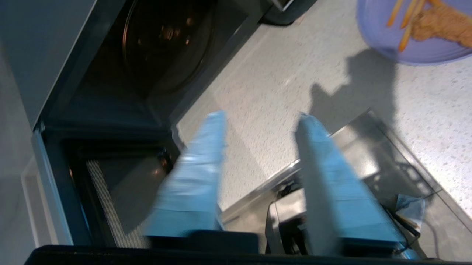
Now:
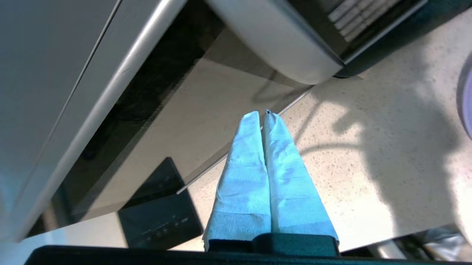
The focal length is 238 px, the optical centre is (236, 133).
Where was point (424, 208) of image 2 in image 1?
[349, 102]
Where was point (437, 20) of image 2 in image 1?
out of view
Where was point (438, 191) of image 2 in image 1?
[356, 88]
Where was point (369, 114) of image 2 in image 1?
[306, 47]
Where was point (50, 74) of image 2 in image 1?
out of view
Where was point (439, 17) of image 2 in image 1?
out of view
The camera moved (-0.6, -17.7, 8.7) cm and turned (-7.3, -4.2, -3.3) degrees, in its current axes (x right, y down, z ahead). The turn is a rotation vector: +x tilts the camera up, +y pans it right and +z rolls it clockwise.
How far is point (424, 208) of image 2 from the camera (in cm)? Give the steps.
In image 1: (349, 102)
Lens distortion: small
With the camera's turn undone = (349, 102) rotated by (7.3, 4.2, 3.3) degrees = (377, 76)
Shift in y = 76 - 208 = -132 px
Pixels from centre = 76 - 133 = -57 px
Depth = (focal length * move down - pixels from centre * move ahead) / shift = (238 * (-17.7) - (-57) * 8.7) / (-132) = (-4212.6 - (-495.9)) / (-132) = -3716.7 / (-132) = 28.2 cm
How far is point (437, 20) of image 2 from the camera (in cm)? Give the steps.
In image 1: out of view, so can't triangulate
Estimated depth ≈ 26.3 cm
